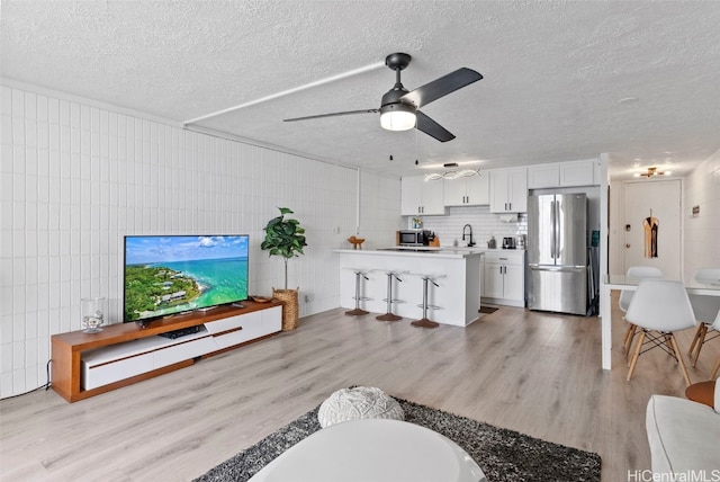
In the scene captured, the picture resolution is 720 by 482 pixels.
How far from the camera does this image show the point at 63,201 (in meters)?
3.13

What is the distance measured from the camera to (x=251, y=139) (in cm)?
462

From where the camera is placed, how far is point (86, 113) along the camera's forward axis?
3256mm

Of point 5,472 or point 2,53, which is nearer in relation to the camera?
point 5,472

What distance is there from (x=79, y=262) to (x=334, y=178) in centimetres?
366

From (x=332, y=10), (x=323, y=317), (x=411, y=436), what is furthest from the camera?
(x=323, y=317)

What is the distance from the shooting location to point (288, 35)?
2.18 metres

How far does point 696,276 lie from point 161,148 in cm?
592

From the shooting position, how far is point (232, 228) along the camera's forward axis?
4.50 m

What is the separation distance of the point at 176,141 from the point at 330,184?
2502mm

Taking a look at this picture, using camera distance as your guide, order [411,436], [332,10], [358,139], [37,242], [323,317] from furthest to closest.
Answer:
[323,317], [358,139], [37,242], [332,10], [411,436]

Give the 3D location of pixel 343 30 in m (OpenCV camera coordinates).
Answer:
(-0.09, -1.19, 2.12)

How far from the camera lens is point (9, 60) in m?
2.50

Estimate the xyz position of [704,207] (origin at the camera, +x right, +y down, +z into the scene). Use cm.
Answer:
(518, -50, 562)

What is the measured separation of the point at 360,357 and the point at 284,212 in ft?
6.63

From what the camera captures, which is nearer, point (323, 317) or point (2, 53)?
point (2, 53)

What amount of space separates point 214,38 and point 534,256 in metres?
5.44

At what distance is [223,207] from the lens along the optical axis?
441 centimetres

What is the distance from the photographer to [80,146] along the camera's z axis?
10.6 feet

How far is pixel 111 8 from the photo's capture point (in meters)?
1.92

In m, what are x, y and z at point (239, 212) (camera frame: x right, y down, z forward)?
(-1.48, -0.35, 4.59)

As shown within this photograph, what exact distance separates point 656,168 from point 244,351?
7.12 meters

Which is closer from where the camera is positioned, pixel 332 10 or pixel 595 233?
pixel 332 10
